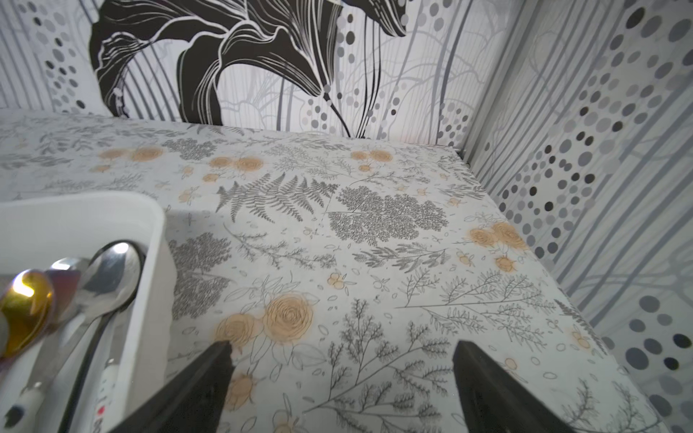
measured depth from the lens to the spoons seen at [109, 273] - 18.7 cm
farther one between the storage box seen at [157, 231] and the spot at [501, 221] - the spot at [501, 221]
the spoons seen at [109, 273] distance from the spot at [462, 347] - 24.6 cm
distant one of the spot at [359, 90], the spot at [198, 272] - the spot at [359, 90]
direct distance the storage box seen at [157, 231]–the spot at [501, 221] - 36.8 cm
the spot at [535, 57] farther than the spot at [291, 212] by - 7.6 cm
